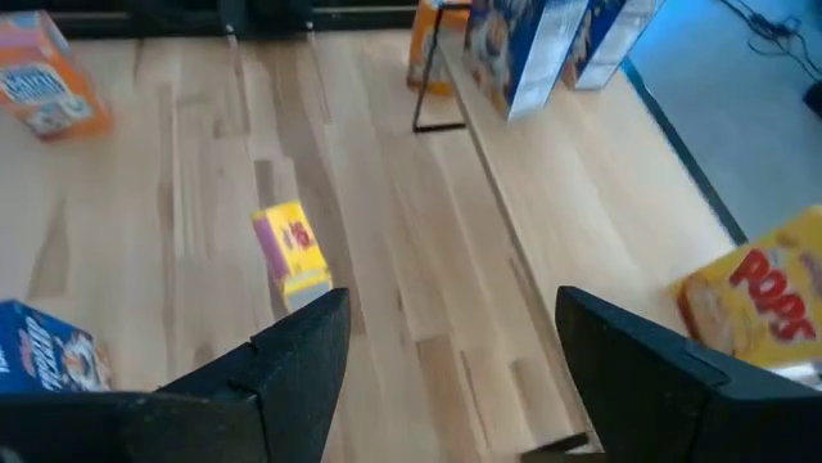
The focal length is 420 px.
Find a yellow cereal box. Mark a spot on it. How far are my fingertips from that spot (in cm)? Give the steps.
Where the fingertips would meet: at (459, 303), depth ~ 10.9 cm
Yellow cereal box: at (296, 259), depth ~ 31.3 cm
Forward = object depth - fingertip depth = 31.3 - 10.9 = 20.4 cm
Right of the fingertips ~ -10.3 cm
Down from the fingertips ~ 0.2 cm
Straight-line distance = sqrt(forward**2 + right**2 + down**2) = sqrt(20.4**2 + (-10.3)**2 + 0.2**2) = 22.9 cm
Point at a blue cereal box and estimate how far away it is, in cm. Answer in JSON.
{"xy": [520, 30], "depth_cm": 27.7}
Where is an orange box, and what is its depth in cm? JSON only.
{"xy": [46, 94], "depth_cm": 41.7}
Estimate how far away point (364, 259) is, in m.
0.461
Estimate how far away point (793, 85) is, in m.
2.228
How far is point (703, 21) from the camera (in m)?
2.390
